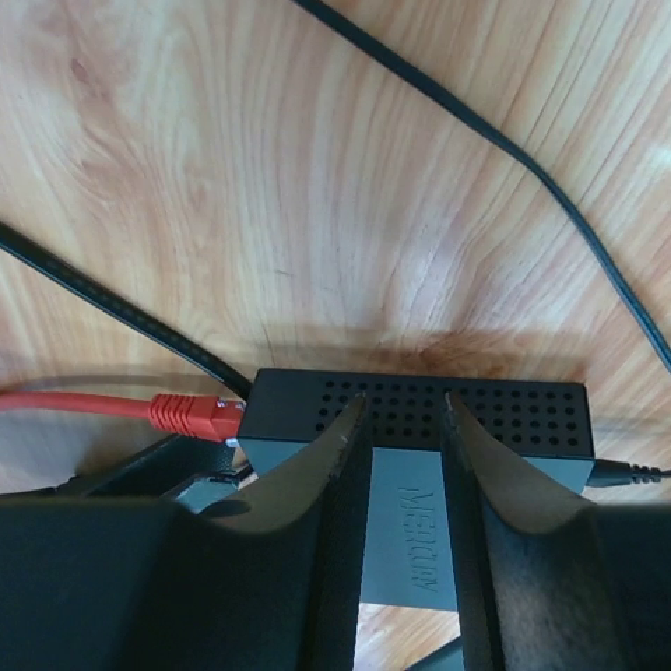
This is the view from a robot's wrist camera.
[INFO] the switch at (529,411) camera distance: 6.0 inches
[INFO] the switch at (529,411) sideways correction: 1.4 inches right
